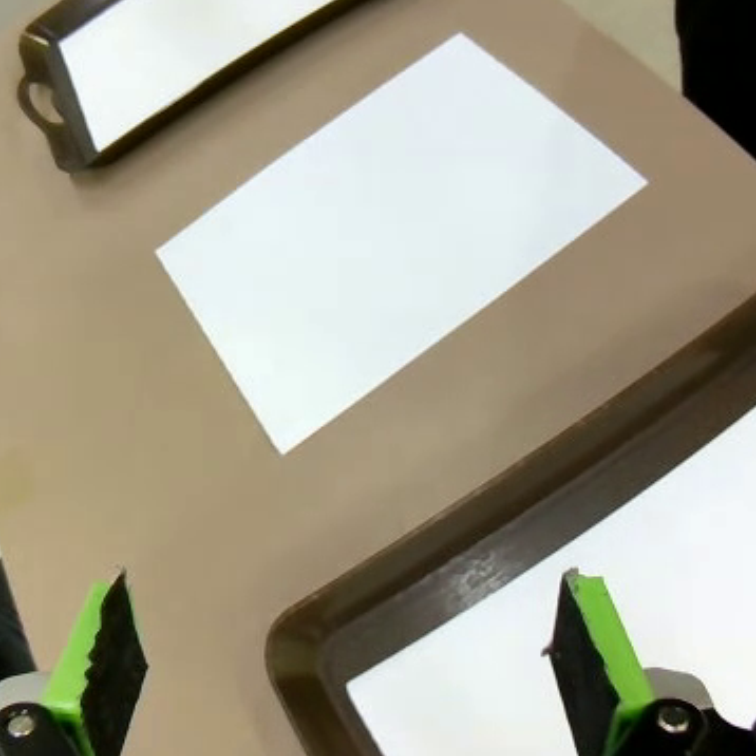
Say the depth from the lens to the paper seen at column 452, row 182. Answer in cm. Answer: Looks like 52.0 cm.
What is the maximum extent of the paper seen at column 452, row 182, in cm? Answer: Around 30.2 cm, longest side.
